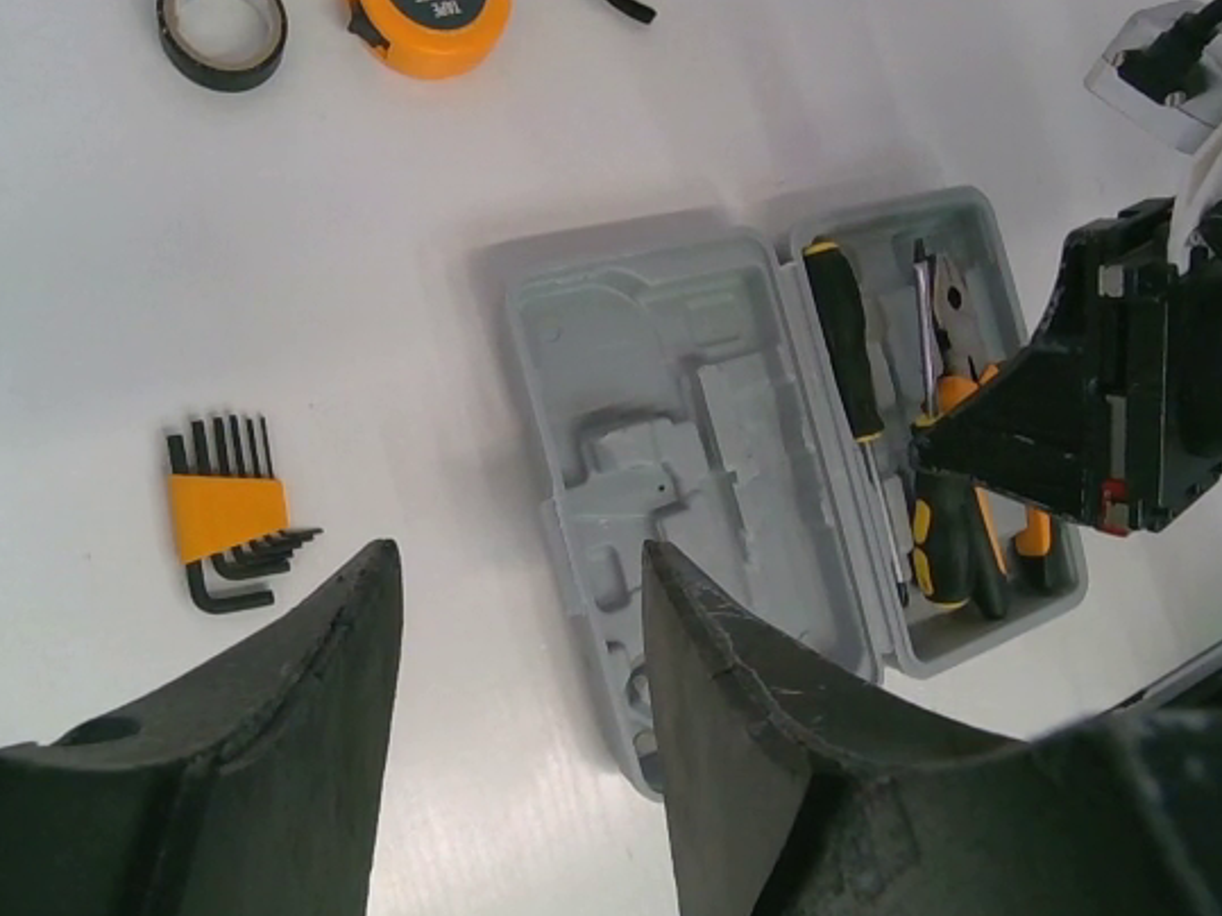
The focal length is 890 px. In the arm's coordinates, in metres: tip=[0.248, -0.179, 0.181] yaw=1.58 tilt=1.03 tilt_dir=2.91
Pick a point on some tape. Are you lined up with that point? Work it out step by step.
Tape: pixel (221, 14)
Where the gripper would land, going straight down: (349, 561)
Gap right in the picture ≈ -0.048 m
Gap up in the picture ≈ 0.188 m
Picture right, in the arm's axes = (cos(yaw), sin(yaw)) = (cos(1.58), sin(1.58)) = (-0.009, 1.000)
Picture up, in the arm's axes = (-sin(yaw), cos(yaw)) = (-1.000, -0.009)
Move = gap right × picture right + gap up × picture up = -0.048 × (-0.009, 1.000) + 0.188 × (-1.000, -0.009) = (-0.188, -0.050) m
Goal = tip + move = (0.248, -0.179) + (-0.188, -0.050) = (0.060, -0.229) m
Length of the move = √((-0.188)² + (-0.050)²) = 0.195 m
Lined up (within 0.02 m)? 0.195 ≥ 0.02, so no
